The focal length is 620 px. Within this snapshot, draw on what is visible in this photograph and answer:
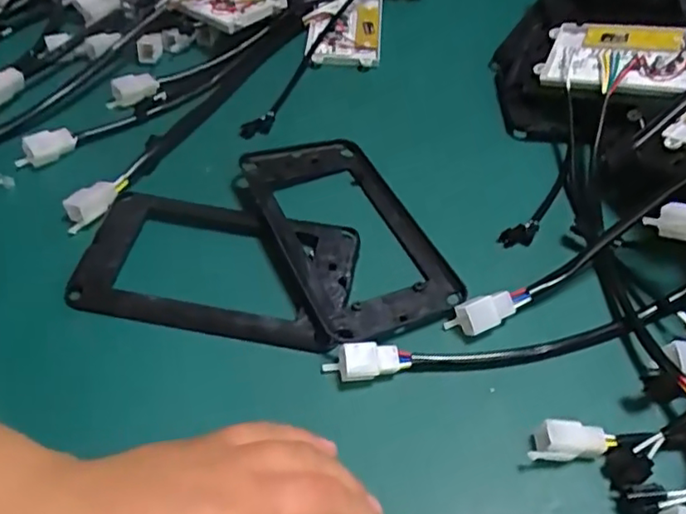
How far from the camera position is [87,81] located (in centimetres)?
47.2

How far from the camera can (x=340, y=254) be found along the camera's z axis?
36.5cm

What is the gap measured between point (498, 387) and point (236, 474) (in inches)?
5.83

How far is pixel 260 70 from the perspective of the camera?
0.486 meters

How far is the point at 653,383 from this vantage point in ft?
1.049

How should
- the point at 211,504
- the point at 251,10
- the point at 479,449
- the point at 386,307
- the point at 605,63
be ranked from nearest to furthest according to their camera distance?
1. the point at 211,504
2. the point at 479,449
3. the point at 386,307
4. the point at 605,63
5. the point at 251,10

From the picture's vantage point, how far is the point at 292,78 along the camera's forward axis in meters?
0.484

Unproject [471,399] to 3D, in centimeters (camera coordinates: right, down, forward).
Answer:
(6.6, 7.3, 32.1)

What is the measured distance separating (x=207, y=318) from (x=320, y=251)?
0.079m

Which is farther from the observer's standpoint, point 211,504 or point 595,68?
point 595,68

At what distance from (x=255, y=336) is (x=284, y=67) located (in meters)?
0.249

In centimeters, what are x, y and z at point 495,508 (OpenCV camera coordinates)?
(7.1, 11.7, 29.0)

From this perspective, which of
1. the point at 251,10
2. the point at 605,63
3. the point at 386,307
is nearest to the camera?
the point at 386,307

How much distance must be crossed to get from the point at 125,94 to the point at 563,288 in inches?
13.34

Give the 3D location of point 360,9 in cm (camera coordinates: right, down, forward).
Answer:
(1.5, -21.9, 54.6)

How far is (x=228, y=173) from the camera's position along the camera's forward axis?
419 millimetres

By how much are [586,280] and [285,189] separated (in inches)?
7.82

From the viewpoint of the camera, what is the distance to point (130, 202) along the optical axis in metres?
0.389

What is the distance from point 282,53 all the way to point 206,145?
12.9 centimetres

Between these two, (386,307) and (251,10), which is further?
(251,10)

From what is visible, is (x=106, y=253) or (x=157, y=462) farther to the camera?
(x=106, y=253)

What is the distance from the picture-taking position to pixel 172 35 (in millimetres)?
505

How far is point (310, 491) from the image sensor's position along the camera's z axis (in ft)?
0.796
